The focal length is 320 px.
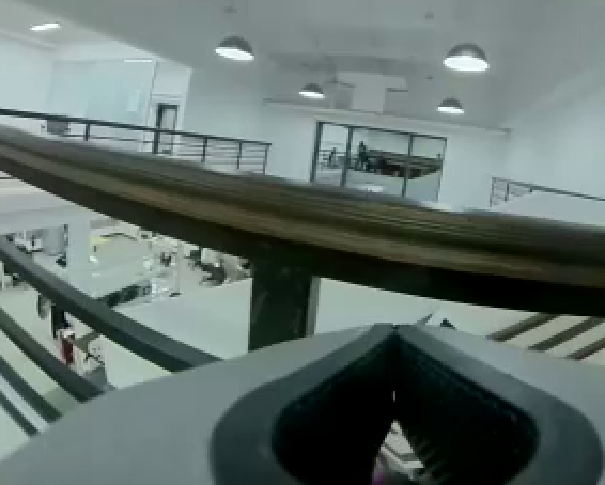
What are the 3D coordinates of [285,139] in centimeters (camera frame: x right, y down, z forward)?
(-52.8, -272.5, 849.7)

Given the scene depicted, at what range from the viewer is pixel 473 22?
12.211 feet

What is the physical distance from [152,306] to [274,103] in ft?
22.124

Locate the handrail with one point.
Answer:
[405,240]

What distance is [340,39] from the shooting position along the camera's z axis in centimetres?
558.3

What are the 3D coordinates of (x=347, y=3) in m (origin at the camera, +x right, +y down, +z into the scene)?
(0.542, -3.754, 4.188)

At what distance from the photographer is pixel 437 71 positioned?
5789mm

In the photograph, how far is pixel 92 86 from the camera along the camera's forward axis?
21.528 ft

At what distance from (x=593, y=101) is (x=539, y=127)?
204.0cm

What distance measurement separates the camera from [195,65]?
5622mm

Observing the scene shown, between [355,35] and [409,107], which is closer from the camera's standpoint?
[355,35]

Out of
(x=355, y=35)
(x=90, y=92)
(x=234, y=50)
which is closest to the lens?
(x=234, y=50)

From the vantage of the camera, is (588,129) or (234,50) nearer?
(588,129)

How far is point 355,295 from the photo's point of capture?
6.394ft

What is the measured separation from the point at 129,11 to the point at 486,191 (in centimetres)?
778.6

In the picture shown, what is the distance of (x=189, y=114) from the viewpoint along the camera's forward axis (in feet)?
20.164

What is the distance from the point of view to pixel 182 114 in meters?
6.050

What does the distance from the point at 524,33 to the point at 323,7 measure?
11.123ft
